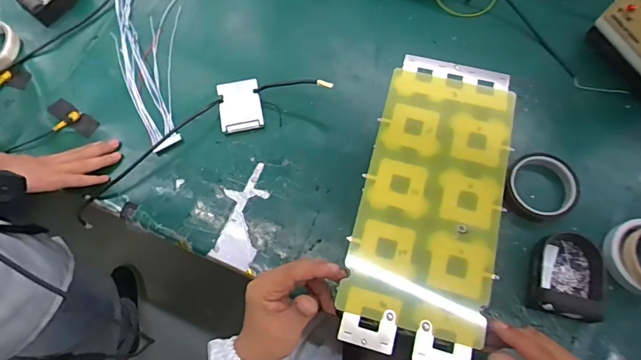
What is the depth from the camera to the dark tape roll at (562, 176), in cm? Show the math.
Opposite edges: (505, 187), (579, 186)
Actual size across the line of sight ~ 10.2 cm
Size in pixels = sqrt((579 - 505)**2 + (187 - 186)**2) = 74 px
Focal length ~ 420 px
Distance = focal length * actual size / size in pixels = 420 * 10.2 / 74 = 57.9 cm
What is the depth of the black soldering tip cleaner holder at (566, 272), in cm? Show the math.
Opposite edges: (568, 232), (568, 317)
Actual size across the line of sight ~ 10.8 cm
Size in pixels = 317 - 232 = 85 px
Distance = focal length * actual size / size in pixels = 420 * 10.8 / 85 = 53.4 cm
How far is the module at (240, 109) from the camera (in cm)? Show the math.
Opposite edges: (235, 81), (244, 131)
Actual size across the line of sight ~ 7.6 cm
Size in pixels = sqrt((244 - 235)**2 + (131 - 81)**2) = 51 px
Distance = focal length * actual size / size in pixels = 420 * 7.6 / 51 = 62.6 cm
